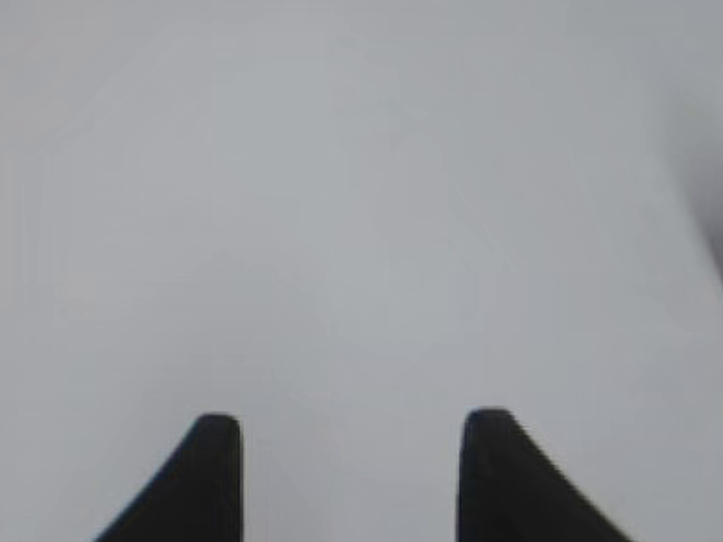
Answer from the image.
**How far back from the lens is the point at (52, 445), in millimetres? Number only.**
425

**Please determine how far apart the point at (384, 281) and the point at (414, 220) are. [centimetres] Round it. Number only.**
5

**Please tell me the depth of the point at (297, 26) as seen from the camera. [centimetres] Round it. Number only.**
66

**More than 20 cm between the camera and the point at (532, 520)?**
No.

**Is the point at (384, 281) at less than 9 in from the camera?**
No.

